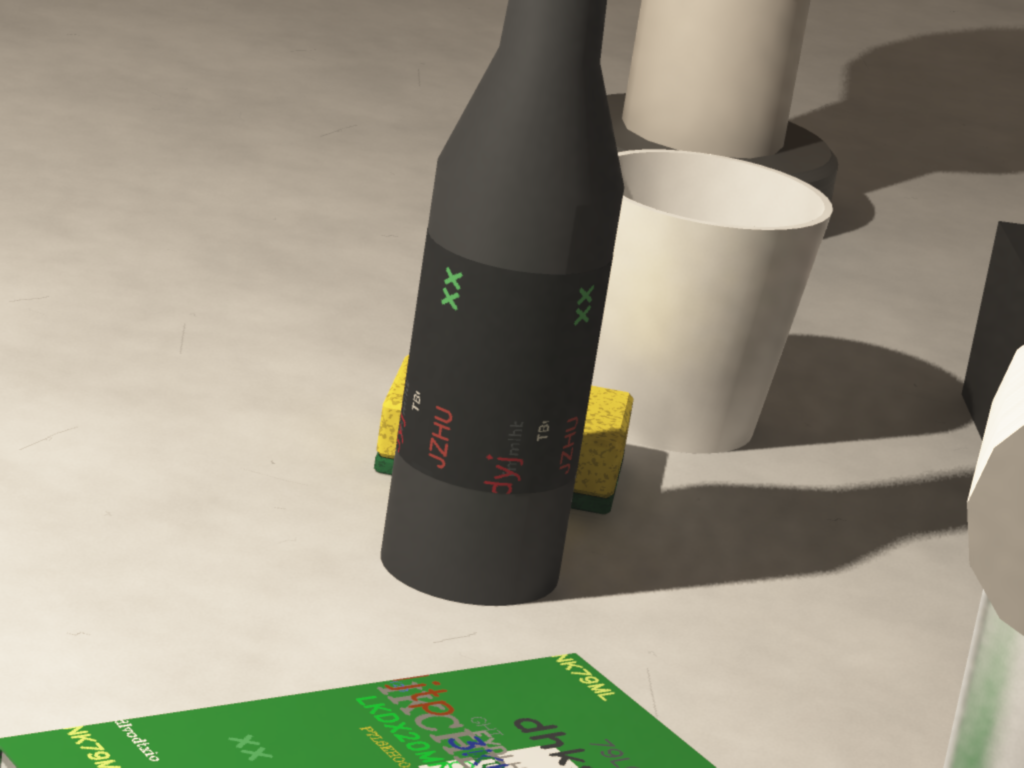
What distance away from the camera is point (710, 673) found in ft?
3.19

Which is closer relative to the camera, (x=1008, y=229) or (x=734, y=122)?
(x=1008, y=229)

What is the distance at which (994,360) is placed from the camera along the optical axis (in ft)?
3.94

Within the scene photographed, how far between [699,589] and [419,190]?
1.360 feet

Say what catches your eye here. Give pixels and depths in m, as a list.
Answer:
- cup (704, 293): 1.113 m

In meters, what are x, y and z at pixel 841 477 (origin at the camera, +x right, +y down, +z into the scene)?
(0.123, 0.035, 1.146)

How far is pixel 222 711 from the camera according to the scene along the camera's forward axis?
87.6cm

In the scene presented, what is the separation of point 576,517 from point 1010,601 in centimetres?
36.0

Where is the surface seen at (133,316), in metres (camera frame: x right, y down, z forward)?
(-0.147, -0.026, 1.194)

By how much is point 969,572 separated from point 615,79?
609 mm

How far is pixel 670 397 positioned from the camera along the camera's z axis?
1.14 meters

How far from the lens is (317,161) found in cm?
141.9

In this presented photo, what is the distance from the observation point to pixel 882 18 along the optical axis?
1.86 metres

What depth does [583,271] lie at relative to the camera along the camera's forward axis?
961 mm

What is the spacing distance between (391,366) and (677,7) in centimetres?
28.2

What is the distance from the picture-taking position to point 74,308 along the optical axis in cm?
119.3

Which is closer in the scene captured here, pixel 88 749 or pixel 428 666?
pixel 88 749

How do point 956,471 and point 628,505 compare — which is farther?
point 956,471
